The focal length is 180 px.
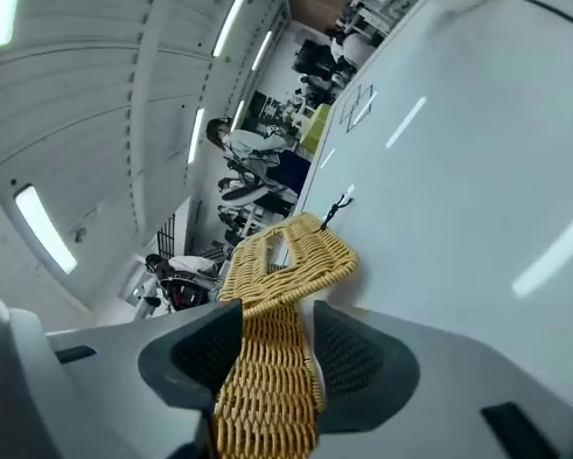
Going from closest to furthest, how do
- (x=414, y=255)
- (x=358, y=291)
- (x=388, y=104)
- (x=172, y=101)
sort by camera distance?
(x=414, y=255) < (x=358, y=291) < (x=388, y=104) < (x=172, y=101)

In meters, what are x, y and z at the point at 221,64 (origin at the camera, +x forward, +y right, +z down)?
(2.873, -1.445, -3.745)

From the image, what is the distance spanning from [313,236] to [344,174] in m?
0.13

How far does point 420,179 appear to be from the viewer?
128mm

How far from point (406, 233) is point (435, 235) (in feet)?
0.08

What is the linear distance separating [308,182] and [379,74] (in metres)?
0.29

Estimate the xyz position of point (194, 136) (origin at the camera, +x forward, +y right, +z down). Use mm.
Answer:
(3013, -1874, -1898)

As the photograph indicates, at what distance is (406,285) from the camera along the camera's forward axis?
0.11 meters

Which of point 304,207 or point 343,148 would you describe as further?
point 304,207

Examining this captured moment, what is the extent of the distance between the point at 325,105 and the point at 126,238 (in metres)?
4.21

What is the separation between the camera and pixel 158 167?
294.4 cm

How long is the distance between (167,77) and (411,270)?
136.78 inches

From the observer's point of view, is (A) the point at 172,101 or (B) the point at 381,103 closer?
(B) the point at 381,103

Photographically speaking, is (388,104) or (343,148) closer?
(388,104)

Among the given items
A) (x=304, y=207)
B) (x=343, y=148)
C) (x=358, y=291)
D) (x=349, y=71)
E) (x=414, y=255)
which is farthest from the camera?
(x=349, y=71)

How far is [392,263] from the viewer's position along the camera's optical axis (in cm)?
12.8

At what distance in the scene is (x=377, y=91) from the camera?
0.25 meters

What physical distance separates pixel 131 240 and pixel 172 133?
8.003ft

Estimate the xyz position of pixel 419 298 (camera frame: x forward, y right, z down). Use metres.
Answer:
(0.096, 0.085, 0.045)

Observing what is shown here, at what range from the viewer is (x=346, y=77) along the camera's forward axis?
3.49 meters

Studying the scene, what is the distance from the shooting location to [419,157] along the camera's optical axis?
134mm

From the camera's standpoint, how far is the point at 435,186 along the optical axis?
111 mm

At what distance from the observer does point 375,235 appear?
15.9 centimetres
